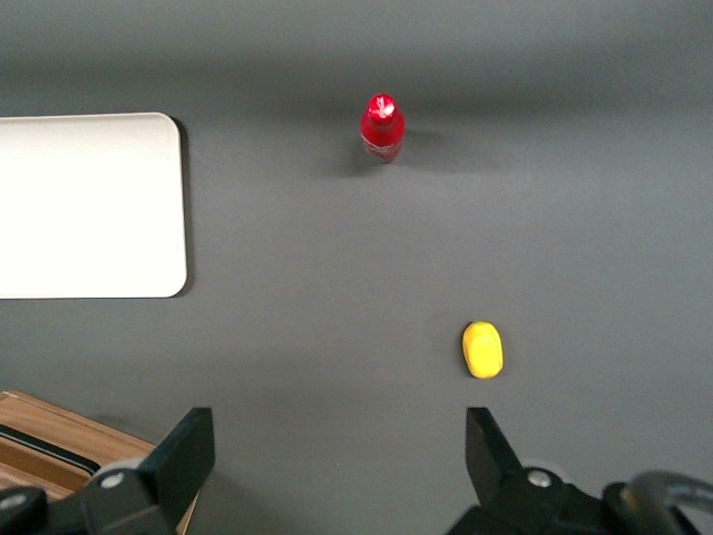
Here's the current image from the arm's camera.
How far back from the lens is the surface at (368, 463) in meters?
0.642 metres
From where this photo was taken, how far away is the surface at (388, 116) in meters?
0.424 metres
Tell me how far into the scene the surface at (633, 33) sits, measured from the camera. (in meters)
0.575 metres
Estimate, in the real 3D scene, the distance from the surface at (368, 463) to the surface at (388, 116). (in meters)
0.494 metres
